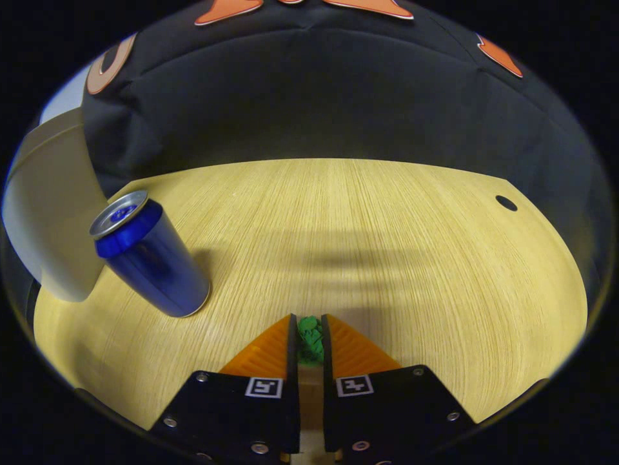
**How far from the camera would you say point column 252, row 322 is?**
about 15.1 cm

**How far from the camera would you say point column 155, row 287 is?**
about 11.2 cm

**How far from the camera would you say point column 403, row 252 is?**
about 20.1 cm

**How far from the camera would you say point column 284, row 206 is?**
about 26.9 cm

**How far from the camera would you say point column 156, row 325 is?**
about 14.1 cm

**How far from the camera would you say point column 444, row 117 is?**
about 26.0 cm

